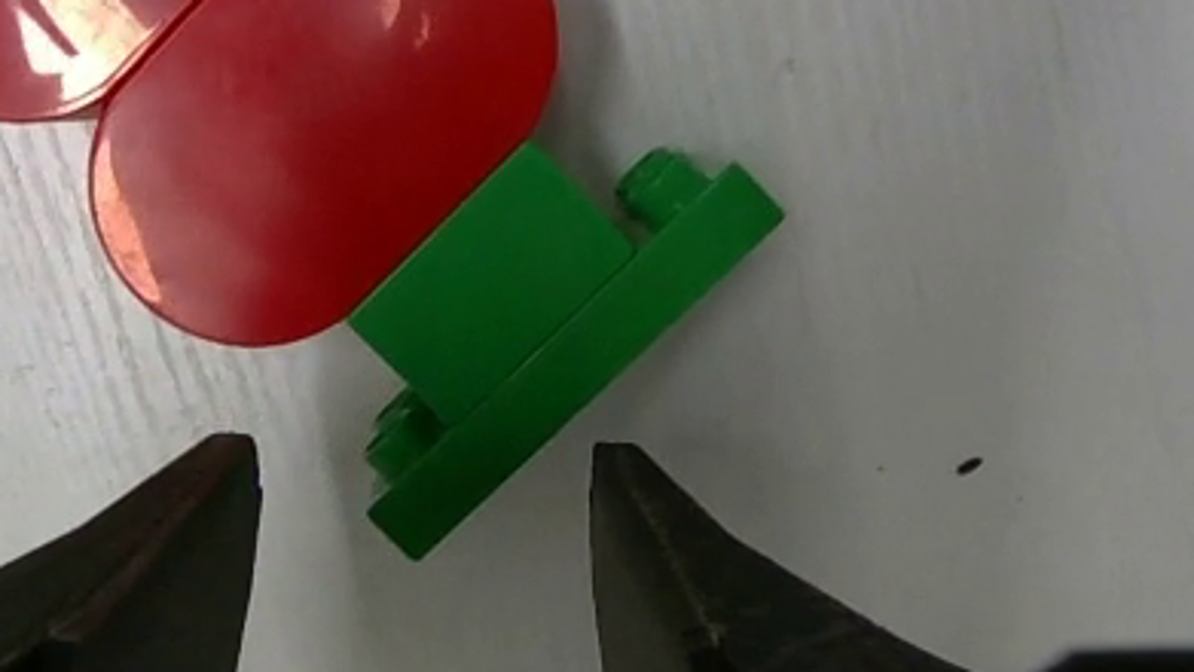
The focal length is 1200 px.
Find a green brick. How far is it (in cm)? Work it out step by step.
Position in the image: (529, 248)
Edge pixels: (400, 374), (586, 193)
Size in pixels = sqrt((586 - 400)^2 + (374 - 193)^2) = 260 px
True size: about 3.2 cm
Depth = focal length * true size / size in pixels = 1200 * 3.2 / 260 = 14.8 cm
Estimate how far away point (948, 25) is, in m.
0.17
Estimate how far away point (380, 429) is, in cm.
16.4
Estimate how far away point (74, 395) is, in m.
0.18
